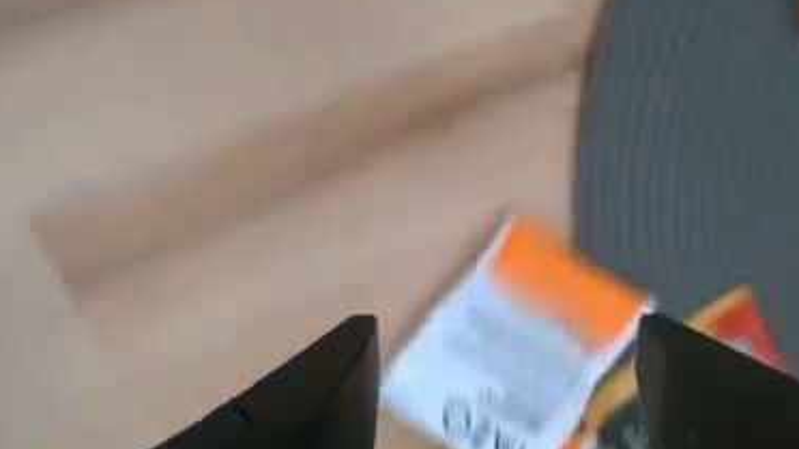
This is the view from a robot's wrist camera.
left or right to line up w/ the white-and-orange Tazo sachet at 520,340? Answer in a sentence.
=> With the gripper as reference, the white-and-orange Tazo sachet at 520,340 sits to the right.
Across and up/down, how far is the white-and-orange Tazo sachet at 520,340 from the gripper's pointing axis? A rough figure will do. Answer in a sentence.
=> The in-plane displacement from the gripper axis to the white-and-orange Tazo sachet at 520,340 amounts to 1 centimetre to the right and 6 centimetres down.
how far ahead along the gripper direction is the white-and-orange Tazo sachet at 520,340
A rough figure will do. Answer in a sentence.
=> The fingertips would draw even with the white-and-orange Tazo sachet at 520,340 after a forward move of 11 centimetres.
